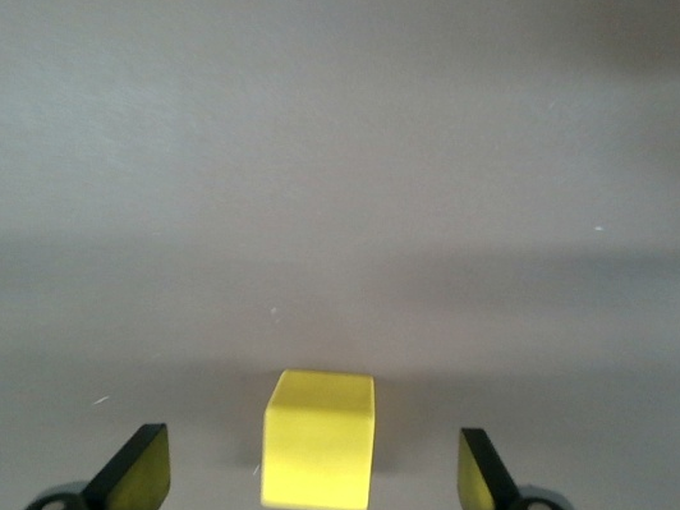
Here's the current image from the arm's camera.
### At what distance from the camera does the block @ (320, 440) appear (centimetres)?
Roughly 22.1 centimeters.

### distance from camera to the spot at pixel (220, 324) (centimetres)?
26.5 centimeters or so.

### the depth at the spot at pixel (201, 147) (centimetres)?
The spot at pixel (201, 147) sits about 25.2 centimeters away.

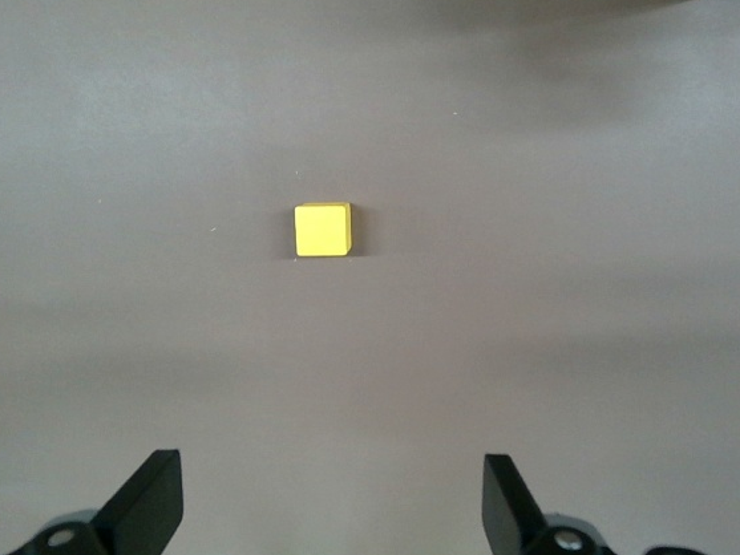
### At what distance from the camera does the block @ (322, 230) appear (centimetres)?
Roughly 50.6 centimeters.

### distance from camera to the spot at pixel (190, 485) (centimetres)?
63.7 centimeters or so.

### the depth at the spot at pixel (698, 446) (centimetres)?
The spot at pixel (698, 446) sits about 57.8 centimeters away.

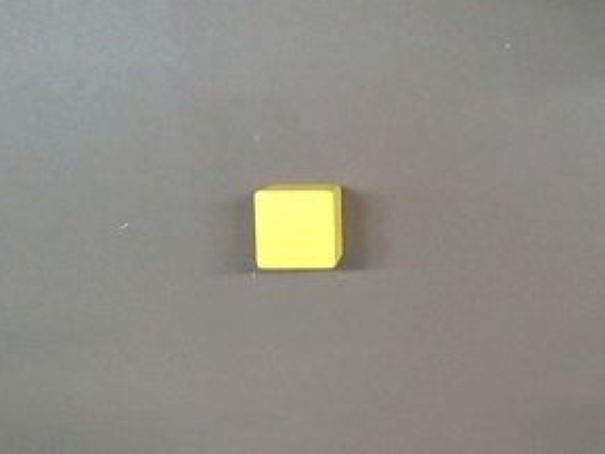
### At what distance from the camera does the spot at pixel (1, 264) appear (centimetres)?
Roughly 59.2 centimeters.

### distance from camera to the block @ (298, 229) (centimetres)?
50.9 centimeters or so.

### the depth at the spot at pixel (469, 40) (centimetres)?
The spot at pixel (469, 40) sits about 52.6 centimeters away.

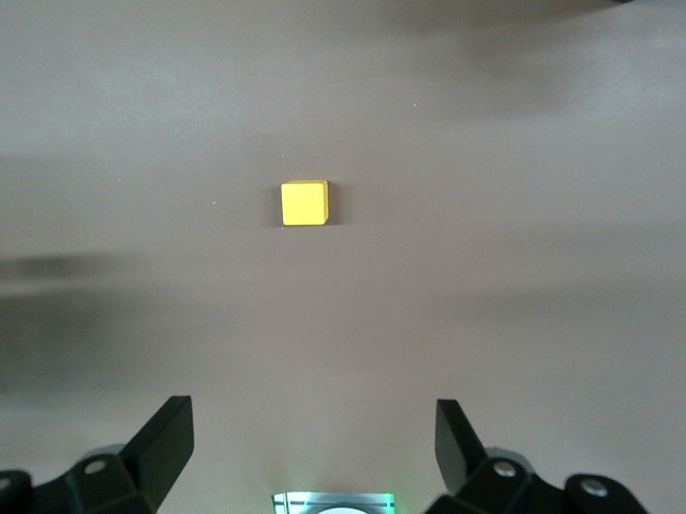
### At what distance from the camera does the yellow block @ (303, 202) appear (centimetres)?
Roughly 49.0 centimeters.

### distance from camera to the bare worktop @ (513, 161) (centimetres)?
50.6 centimeters or so.

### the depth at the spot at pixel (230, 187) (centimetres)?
The spot at pixel (230, 187) sits about 53.9 centimeters away.

